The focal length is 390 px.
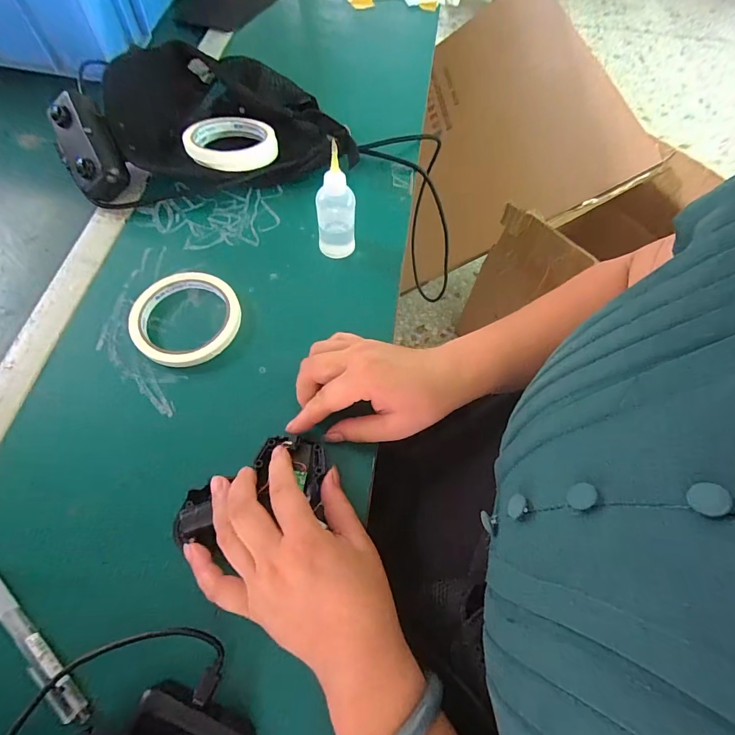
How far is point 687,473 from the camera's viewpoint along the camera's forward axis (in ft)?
0.494

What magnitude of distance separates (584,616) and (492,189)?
4.075 ft

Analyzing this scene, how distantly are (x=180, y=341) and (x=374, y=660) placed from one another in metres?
0.293

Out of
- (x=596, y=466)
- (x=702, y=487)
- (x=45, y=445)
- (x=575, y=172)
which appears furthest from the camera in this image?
(x=575, y=172)

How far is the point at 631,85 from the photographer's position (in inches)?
69.03

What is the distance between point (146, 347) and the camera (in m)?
0.342

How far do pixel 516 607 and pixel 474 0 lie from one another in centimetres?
261.1

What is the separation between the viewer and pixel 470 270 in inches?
51.95

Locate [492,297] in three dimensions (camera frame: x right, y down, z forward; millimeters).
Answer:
(317, -177, 996)

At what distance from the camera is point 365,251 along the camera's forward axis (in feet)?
1.370

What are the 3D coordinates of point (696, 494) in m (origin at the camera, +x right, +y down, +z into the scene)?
(0.121, 0.047, 0.145)

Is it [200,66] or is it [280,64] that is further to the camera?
[280,64]

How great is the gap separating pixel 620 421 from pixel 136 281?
1.356 ft

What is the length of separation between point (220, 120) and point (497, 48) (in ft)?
3.737

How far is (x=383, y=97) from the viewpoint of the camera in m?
0.750

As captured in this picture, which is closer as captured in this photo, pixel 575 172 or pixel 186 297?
pixel 186 297

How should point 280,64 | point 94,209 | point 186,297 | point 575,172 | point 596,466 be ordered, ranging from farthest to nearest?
point 575,172 > point 280,64 > point 94,209 > point 186,297 > point 596,466

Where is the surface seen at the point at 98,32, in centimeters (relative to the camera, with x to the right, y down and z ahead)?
(-32.8, -40.7, 47.8)

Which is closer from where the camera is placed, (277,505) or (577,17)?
(277,505)

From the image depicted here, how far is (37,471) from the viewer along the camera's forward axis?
12.11 inches

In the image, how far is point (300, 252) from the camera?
0.413 m

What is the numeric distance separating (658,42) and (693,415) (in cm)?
260.7

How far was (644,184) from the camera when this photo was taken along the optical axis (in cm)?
84.4
